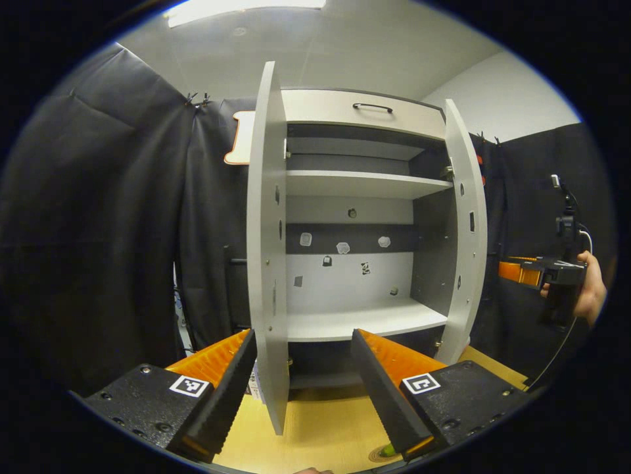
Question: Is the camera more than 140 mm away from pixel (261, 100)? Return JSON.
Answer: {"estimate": true}

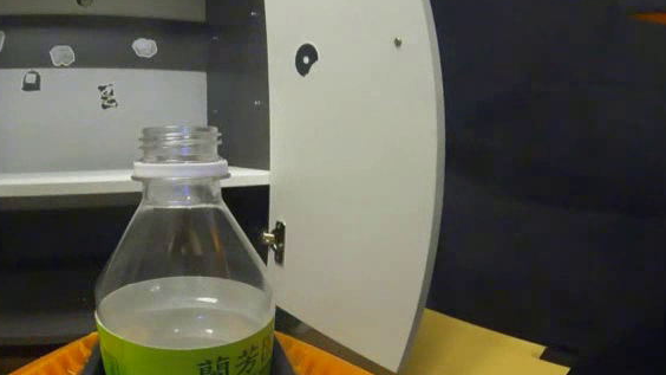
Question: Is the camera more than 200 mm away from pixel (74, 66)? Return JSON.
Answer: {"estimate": true}

